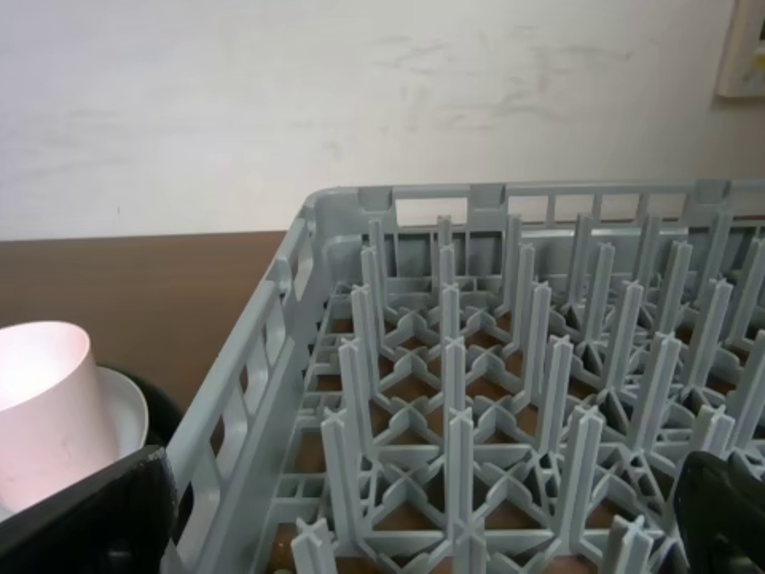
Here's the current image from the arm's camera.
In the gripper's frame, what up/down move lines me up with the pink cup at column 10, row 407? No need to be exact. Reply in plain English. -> The TCP, moving up or down in the gripper frame to center on the pink cup at column 10, row 407, needs to go 3 in down.
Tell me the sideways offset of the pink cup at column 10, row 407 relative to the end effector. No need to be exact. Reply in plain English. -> The arm's lateral step to align the jaws with the pink cup at column 10, row 407 is 7 in to the left.
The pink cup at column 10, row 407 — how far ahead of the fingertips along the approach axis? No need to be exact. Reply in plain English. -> The remaining forward travel before the fingers are even with the pink cup at column 10, row 407 is 5 in.
